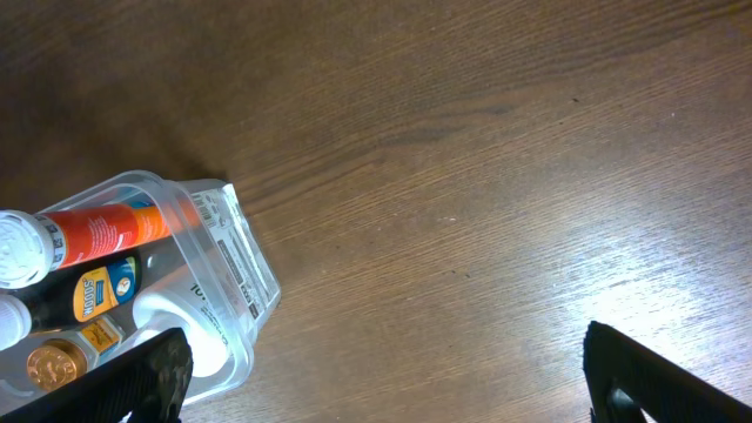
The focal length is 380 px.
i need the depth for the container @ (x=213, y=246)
22.3 cm
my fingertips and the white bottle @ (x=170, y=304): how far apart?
16.0 cm
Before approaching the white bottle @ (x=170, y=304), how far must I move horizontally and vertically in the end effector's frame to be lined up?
Left by 11.2 cm, down by 6.3 cm
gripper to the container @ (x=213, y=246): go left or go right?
Left
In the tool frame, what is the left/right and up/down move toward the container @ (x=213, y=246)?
Left by 9.4 cm, down by 4.1 cm
